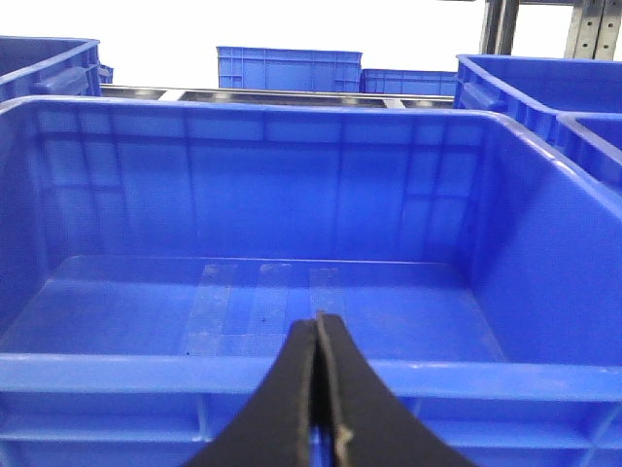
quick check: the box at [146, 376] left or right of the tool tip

I'm going with left.

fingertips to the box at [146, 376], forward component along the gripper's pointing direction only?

Looks like 24 mm.

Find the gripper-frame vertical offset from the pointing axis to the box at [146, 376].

Move 25 mm down.

